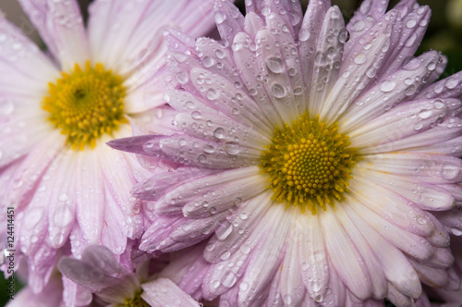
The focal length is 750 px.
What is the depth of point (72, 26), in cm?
13.4
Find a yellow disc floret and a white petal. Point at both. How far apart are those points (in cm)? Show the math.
Yellow disc floret: pixel (308, 164), depth ≈ 12.9 cm
White petal: pixel (326, 61), depth ≈ 12.0 cm
Difference across the image ≈ 1.7 cm
Depth difference = 12.9 − 12.0 = 0.9 cm
Straight-line distance = √(difference across the image² + depth difference²) = √(1.7² + 0.9²) = 1.9 cm
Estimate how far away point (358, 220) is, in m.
0.126
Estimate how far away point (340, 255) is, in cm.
12.2
